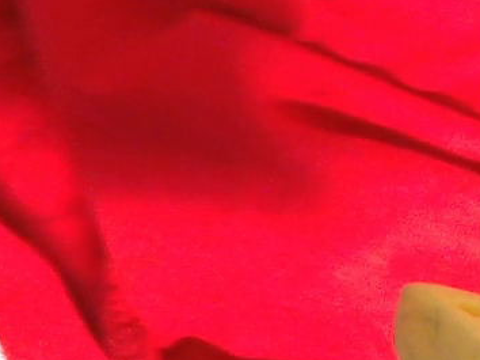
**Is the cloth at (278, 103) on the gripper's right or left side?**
right

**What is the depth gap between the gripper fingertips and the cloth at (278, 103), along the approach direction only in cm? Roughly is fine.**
around 6 centimeters

